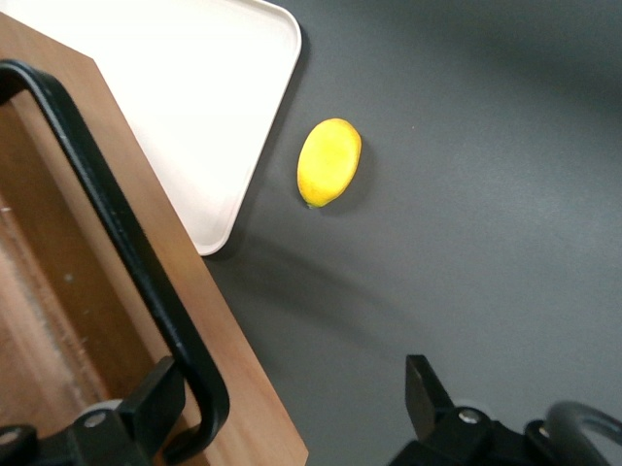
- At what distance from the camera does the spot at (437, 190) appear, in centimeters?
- 37.0 cm
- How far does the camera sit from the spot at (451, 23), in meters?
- 0.351 m
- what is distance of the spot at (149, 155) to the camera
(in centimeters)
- 42.0 cm
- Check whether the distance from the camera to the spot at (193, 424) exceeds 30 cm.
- nope
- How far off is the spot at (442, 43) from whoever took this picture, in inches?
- 13.9 in
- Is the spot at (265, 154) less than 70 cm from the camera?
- yep
